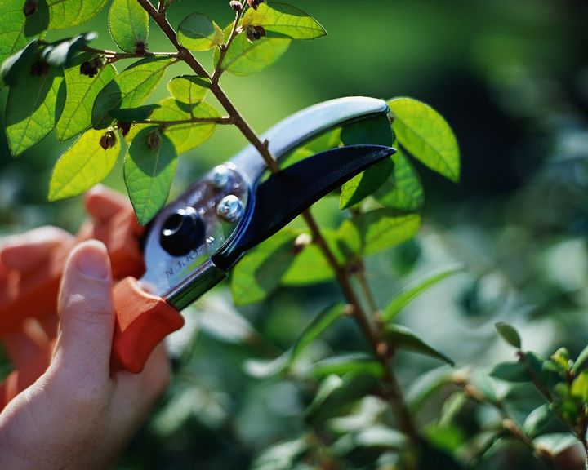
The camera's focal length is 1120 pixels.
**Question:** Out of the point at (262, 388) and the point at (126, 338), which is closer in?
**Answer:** point at (126, 338)

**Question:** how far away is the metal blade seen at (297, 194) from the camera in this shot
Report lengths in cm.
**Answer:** 37.3

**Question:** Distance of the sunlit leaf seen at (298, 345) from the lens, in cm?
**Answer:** 42.3

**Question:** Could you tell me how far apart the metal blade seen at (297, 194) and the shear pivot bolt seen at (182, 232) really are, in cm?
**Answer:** 5.5

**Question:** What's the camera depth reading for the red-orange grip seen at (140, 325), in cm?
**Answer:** 38.5

